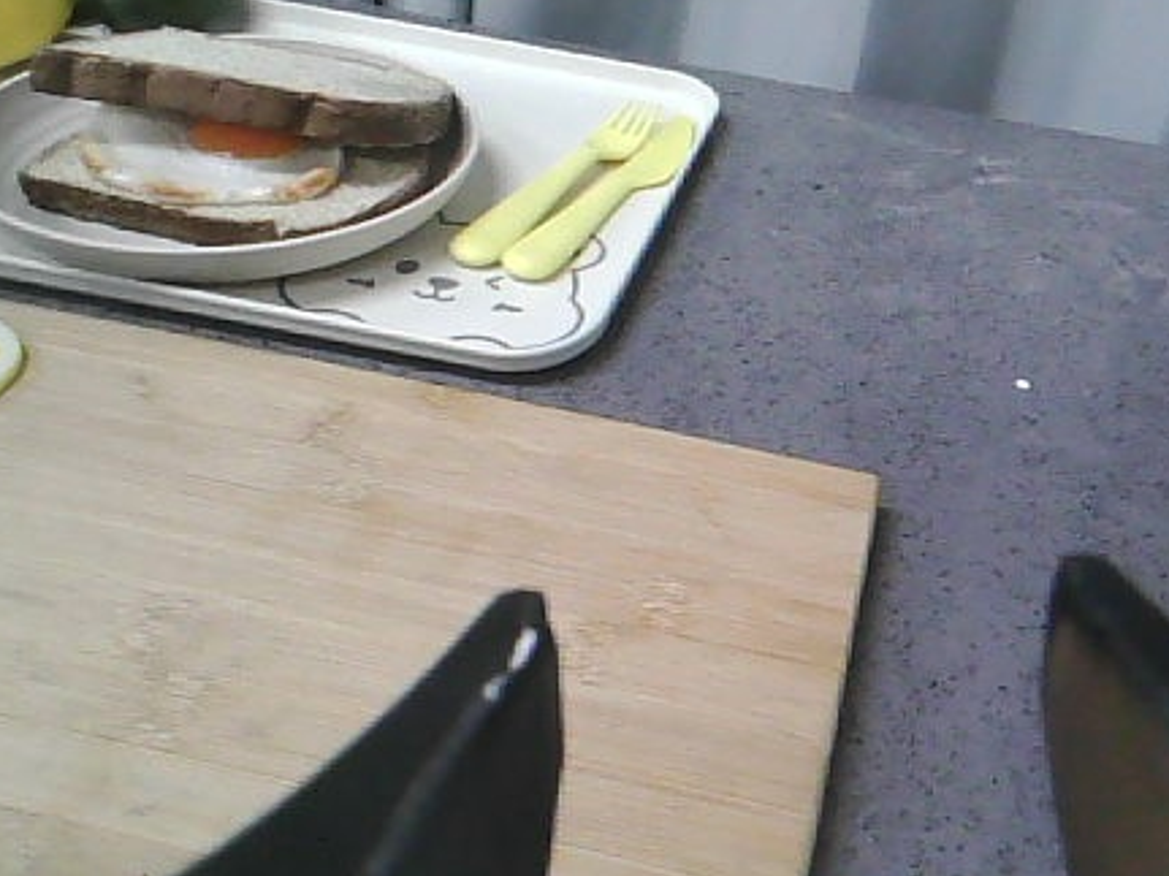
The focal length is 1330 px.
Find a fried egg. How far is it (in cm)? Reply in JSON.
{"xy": [158, 155], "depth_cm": 51.7}
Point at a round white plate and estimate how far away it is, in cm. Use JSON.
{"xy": [14, 123], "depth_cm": 54.9}
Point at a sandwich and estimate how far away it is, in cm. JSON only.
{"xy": [212, 136], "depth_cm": 52.6}
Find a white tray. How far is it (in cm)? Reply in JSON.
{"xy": [532, 101], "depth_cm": 65.8}
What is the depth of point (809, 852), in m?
0.310
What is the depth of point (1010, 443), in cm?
47.6
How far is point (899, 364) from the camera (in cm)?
50.9
